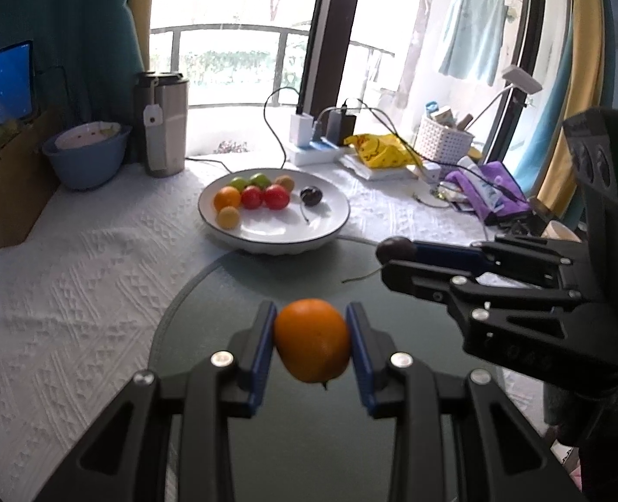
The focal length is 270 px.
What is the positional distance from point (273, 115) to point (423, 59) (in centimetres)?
133.1

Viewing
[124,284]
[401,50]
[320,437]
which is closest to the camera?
[320,437]

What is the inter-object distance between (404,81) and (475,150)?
1777 mm

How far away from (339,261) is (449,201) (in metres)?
0.286

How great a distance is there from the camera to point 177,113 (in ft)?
1.035

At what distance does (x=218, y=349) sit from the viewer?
0.608ft

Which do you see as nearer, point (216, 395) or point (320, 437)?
point (216, 395)

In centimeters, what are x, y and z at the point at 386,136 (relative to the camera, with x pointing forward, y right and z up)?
(47.9, 15.5, 22.7)

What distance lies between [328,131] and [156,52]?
163.4 cm

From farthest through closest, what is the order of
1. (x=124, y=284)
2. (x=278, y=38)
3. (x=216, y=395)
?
(x=278, y=38)
(x=124, y=284)
(x=216, y=395)

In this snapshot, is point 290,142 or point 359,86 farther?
point 359,86

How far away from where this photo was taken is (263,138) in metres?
1.720

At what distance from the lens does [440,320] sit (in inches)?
9.28

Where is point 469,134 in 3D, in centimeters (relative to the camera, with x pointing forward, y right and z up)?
(45.6, 34.6, 24.8)

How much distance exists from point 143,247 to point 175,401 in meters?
0.234

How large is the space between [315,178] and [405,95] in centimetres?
210.2

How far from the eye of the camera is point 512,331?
70 mm

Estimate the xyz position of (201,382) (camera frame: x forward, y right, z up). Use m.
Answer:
(0.068, -0.032, -0.040)

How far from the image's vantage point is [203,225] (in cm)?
29.5

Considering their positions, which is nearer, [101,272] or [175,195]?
[101,272]

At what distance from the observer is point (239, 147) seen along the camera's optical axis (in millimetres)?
1689

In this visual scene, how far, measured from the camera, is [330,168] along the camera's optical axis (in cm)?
46.2

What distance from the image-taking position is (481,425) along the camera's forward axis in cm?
4.8
